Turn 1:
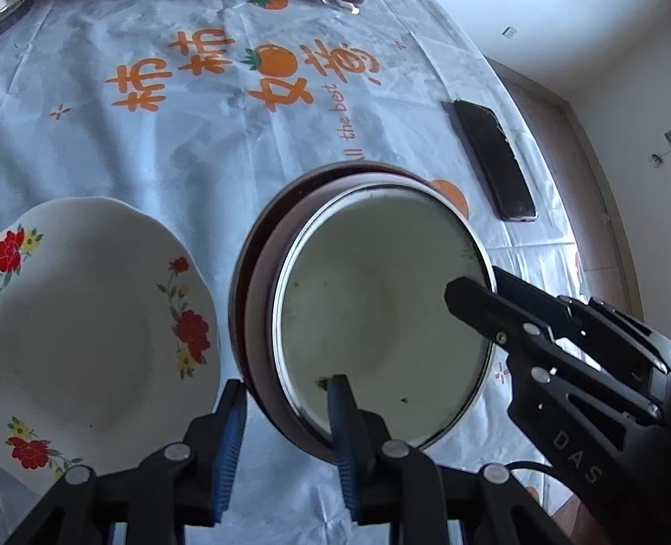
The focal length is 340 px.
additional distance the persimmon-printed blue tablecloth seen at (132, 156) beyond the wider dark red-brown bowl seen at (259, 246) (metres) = 0.101
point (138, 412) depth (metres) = 0.162
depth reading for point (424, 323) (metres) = 0.166
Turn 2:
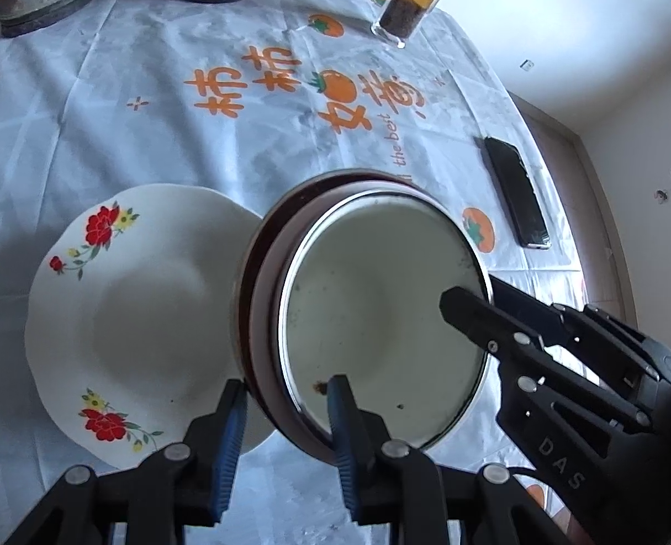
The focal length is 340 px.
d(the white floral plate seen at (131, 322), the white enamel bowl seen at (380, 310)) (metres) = 0.156
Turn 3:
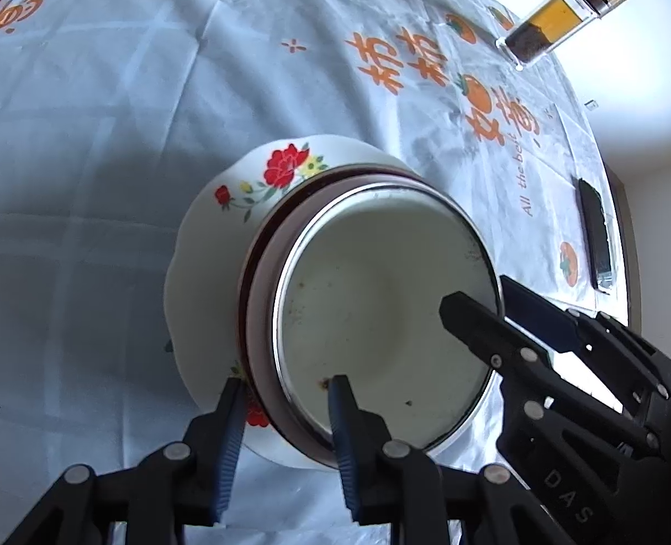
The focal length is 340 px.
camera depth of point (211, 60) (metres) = 0.214
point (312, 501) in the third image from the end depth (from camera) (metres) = 0.196
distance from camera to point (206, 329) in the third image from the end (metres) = 0.165
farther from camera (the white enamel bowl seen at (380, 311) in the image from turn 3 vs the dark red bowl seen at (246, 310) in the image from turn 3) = white enamel bowl
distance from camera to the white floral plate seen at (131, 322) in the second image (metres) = 0.188
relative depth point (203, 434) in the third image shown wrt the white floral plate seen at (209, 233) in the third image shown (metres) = -0.070
